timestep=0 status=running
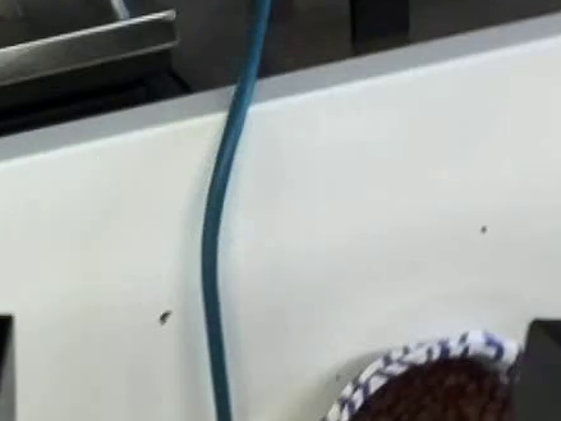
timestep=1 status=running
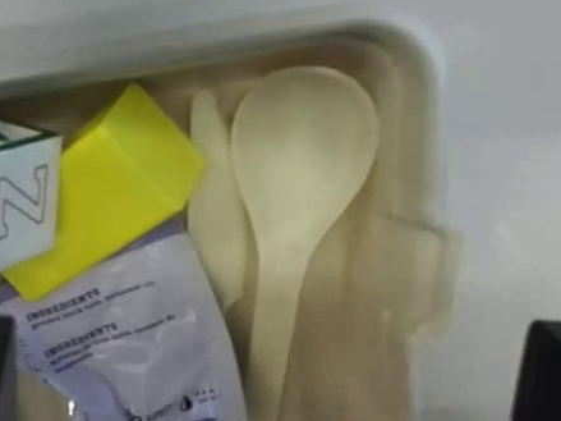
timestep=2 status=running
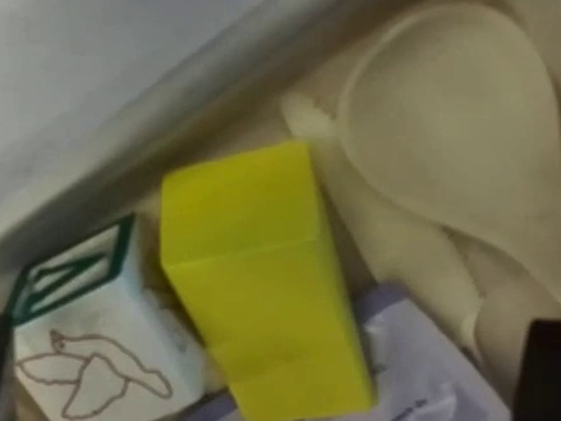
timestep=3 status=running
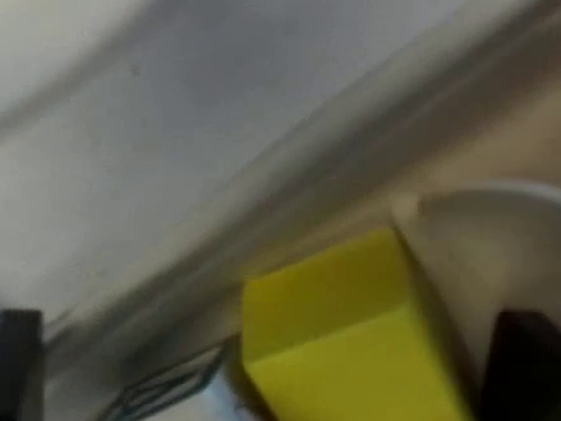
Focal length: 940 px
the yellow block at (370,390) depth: 15.7 cm
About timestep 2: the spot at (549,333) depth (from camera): 16.2 cm
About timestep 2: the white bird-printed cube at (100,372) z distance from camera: 17.1 cm
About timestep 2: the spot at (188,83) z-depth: 18.3 cm
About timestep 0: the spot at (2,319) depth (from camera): 14.6 cm
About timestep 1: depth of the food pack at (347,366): 28.4 cm
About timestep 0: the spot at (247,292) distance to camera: 51.1 cm
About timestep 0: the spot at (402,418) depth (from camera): 56.6 cm
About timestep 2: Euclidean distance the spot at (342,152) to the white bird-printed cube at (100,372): 6.3 cm
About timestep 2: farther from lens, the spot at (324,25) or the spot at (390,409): the spot at (390,409)
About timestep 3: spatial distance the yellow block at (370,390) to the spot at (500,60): 5.7 cm
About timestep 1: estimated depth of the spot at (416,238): 25.9 cm
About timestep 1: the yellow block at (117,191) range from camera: 23.1 cm
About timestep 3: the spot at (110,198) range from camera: 17.1 cm
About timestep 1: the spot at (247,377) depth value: 27.9 cm
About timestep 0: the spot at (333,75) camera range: 49.2 cm
